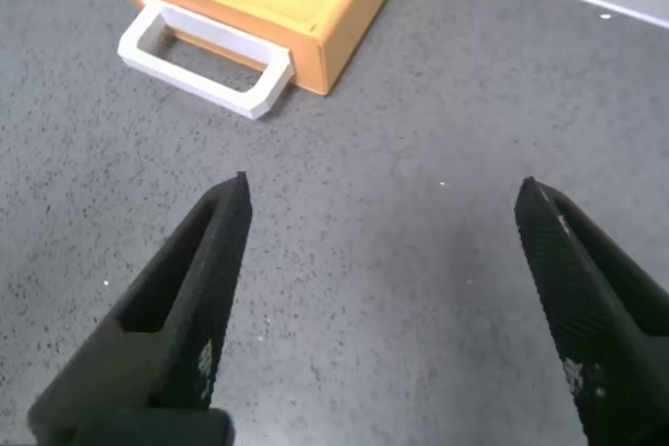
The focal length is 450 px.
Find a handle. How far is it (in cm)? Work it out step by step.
Pixel: (162, 15)
Opposite edges: (191, 92), (220, 24)
Apparent size = sqrt((220 - 191)**2 + (92 - 24)**2) = 74 px
Actual size ~ 6.2 cm
Distance = focal length * actual size / apparent size = 450 * 6.2 / 74 = 37.7 cm
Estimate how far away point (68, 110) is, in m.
0.41
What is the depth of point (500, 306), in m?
0.33
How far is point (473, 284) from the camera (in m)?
0.34
